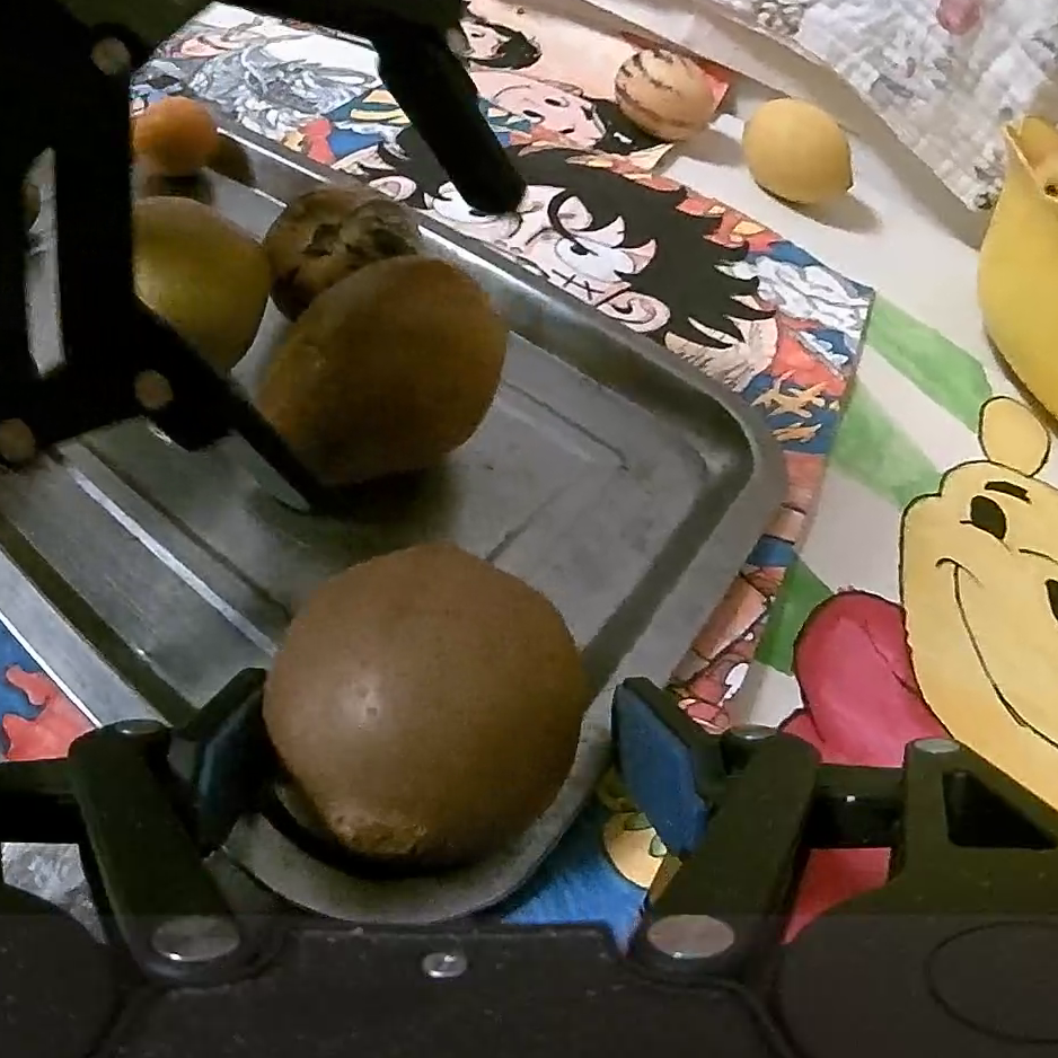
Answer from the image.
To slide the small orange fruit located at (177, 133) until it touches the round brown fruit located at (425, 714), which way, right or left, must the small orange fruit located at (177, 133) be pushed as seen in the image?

right

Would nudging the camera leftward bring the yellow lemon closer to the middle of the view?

no

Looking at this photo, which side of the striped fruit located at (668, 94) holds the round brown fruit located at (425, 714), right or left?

left

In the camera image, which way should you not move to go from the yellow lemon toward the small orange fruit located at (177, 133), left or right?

right

